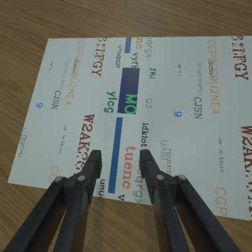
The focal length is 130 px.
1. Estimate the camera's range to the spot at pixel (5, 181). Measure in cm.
14.7 centimeters
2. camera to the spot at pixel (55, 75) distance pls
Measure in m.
0.176 meters
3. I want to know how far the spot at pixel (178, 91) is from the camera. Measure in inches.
6.1 inches
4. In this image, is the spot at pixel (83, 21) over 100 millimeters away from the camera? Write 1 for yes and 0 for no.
1
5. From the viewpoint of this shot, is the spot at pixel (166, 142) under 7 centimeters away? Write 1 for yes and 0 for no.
0
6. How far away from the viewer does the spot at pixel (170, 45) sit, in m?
0.171 meters
